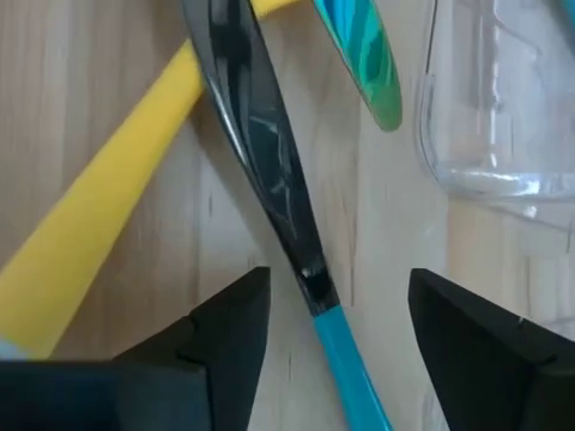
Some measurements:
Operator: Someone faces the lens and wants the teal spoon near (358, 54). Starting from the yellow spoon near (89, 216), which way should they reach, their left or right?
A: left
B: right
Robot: A: left
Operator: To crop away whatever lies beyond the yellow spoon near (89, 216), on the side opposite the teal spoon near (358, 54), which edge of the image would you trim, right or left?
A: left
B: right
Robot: A: left
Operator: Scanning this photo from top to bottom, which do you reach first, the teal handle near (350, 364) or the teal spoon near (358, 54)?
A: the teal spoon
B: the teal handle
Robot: A: the teal spoon
